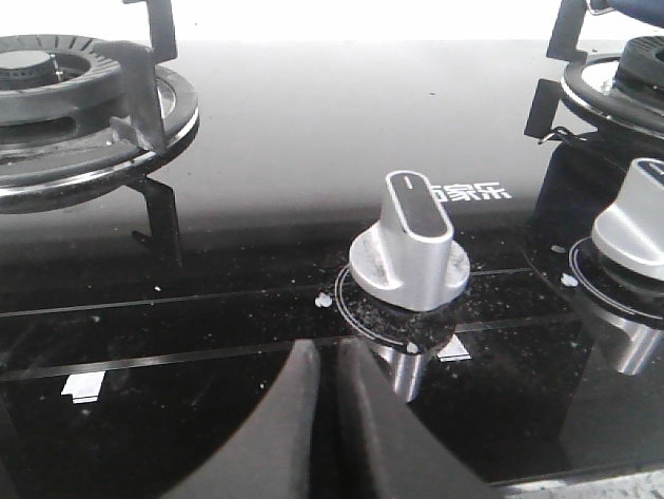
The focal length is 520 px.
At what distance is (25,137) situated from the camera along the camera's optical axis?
259mm

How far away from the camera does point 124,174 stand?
0.258m

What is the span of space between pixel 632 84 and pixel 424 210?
0.897 feet

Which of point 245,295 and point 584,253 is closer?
point 245,295

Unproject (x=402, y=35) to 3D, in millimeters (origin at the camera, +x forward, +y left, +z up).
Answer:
(576, -78, 239)

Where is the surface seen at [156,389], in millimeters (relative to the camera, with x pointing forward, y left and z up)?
(158, 53, -42)

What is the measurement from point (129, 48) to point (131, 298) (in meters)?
0.113

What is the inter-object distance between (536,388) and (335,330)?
6.5cm

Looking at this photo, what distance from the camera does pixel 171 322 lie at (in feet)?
0.599

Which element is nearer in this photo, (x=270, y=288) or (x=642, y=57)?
(x=270, y=288)

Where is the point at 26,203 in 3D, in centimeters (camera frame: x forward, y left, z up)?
(23.7, 13.8, 2.1)

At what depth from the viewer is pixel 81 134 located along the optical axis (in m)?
0.268

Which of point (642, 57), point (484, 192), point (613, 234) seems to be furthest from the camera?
point (642, 57)

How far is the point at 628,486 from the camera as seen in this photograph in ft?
0.452

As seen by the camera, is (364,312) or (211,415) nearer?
(211,415)

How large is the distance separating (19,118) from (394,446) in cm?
25.3

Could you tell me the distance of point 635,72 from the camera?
13.79 inches

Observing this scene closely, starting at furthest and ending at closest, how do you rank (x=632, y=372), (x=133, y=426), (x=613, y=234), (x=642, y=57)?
(x=642, y=57)
(x=613, y=234)
(x=632, y=372)
(x=133, y=426)

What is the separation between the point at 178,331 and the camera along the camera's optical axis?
0.587ft

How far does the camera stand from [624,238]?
7.68 inches

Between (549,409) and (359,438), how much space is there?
0.321ft

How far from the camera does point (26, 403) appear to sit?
15.2 centimetres

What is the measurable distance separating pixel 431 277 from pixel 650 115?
24.9cm
